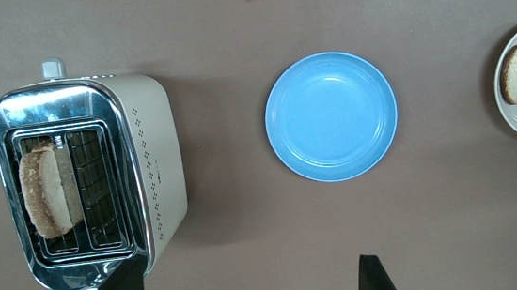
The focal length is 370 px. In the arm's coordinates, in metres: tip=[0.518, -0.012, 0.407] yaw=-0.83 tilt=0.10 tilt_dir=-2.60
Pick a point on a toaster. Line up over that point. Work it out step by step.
Toaster: at (111, 121)
Spot straight below the gripper: (274, 118)
Offset right in the picture ≈ -0.172 m
Offset up in the picture ≈ 0.028 m
Picture right, in the arm's axes = (cos(yaw), sin(yaw)) = (cos(-0.83), sin(-0.83)) = (0.675, -0.738)
Picture up, in the arm's axes = (-sin(yaw), cos(yaw)) = (0.738, 0.675)
Move = offset right × picture right + offset up × picture up = -0.172 × (0.675, -0.738) + 0.028 × (0.738, 0.675) = (-0.095, 0.146) m
Goal = tip + move = (0.518, -0.012) + (-0.095, 0.146) = (0.423, 0.134) m
Distance to move = √((-0.095)² + 0.146²) = 0.174 m
Lined up before the move (within 0.02 m)? 0.174 ≥ 0.02, so no
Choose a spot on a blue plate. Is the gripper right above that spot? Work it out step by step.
Blue plate: at (331, 112)
Spot straight below the gripper: (274, 118)
Offset right in the picture ≈ 0.087 m
Offset up in the picture ≈ 0.007 m
Picture right, in the arm's axes = (cos(yaw), sin(yaw)) = (cos(-0.83), sin(-0.83)) = (0.675, -0.738)
Picture up, in the arm's axes = (-sin(yaw), cos(yaw)) = (0.738, 0.675)
Move = offset right × picture right + offset up × picture up = 0.087 × (0.675, -0.738) + 0.007 × (0.738, 0.675) = (0.064, -0.059) m
Goal = tip + move = (0.518, -0.012) + (0.064, -0.059) = (0.582, -0.071) m
Distance to move = √(0.064² + (-0.059)²) = 0.087 m
Lined up (within 0.02 m)? 0.087 ≥ 0.02, so no
